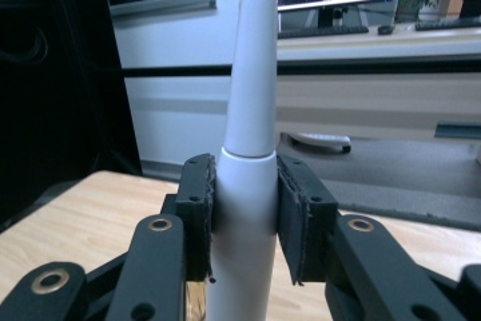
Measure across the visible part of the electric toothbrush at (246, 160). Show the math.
True size ≈ 1.7 cm
Edge pixels: (220, 158), (276, 163)
Apparent size = √((276 - 220)² + (163 - 158)²) = 56 px
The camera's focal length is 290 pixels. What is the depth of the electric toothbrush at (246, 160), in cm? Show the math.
Depth = focal length × true size / apparent size = 290 × 1.7 / 56 = 8.8 cm
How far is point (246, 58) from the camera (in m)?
0.079
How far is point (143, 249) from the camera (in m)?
0.062
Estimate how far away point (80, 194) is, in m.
0.579
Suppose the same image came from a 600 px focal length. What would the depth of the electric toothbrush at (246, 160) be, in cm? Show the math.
Depth = focal length × true size / apparent size = 600 × 1.7 / 56 = 18.2 cm
